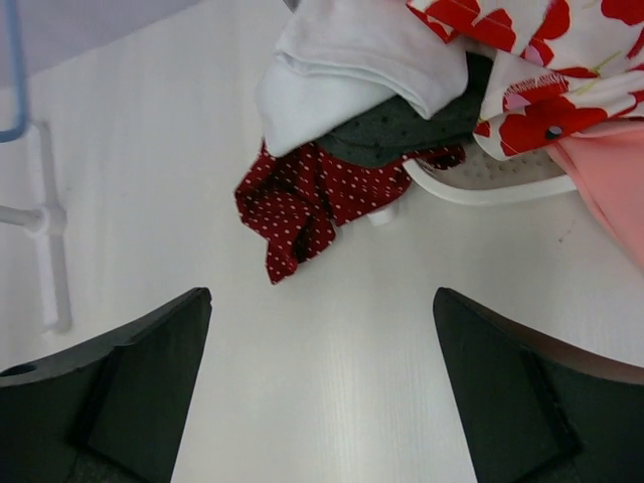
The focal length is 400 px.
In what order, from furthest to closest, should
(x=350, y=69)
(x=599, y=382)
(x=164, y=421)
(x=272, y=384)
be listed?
(x=272, y=384) → (x=350, y=69) → (x=164, y=421) → (x=599, y=382)

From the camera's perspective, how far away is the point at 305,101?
30.6cm

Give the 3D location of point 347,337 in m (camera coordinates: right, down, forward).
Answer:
(0.023, 0.096, 0.414)

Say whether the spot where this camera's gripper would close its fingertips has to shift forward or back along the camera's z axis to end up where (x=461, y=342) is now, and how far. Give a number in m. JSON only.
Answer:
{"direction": "back", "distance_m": 0.027}

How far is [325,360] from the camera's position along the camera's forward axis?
41.9 cm

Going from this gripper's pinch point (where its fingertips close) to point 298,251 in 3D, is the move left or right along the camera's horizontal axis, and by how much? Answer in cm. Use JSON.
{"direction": "left", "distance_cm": 2.7}

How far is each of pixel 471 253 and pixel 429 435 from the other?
0.177m

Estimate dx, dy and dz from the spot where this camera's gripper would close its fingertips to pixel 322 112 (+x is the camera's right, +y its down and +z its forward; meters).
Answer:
(-0.001, -0.123, 0.155)

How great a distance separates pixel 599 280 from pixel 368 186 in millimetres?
216

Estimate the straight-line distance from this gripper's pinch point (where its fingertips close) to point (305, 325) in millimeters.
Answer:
293

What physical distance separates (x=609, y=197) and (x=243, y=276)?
14.40 inches

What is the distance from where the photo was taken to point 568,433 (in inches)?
2.70

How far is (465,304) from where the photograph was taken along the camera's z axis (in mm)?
122

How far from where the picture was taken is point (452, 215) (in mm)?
390

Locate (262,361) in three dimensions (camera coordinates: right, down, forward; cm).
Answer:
(-7.3, 13.2, 44.8)

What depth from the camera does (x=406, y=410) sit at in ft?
1.251

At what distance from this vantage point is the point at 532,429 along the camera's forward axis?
0.264ft

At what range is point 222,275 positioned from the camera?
48.4 centimetres

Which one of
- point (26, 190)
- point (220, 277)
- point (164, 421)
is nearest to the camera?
point (164, 421)

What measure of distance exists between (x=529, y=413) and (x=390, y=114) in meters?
0.252

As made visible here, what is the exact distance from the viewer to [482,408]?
106mm

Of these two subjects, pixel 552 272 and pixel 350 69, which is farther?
pixel 552 272

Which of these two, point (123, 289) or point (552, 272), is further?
point (123, 289)

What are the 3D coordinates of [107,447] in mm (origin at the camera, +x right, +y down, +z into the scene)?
(-45, 41, 79)

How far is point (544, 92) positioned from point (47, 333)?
0.698 m

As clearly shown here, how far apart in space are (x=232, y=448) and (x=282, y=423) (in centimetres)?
7.2

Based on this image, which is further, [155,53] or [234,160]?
[155,53]
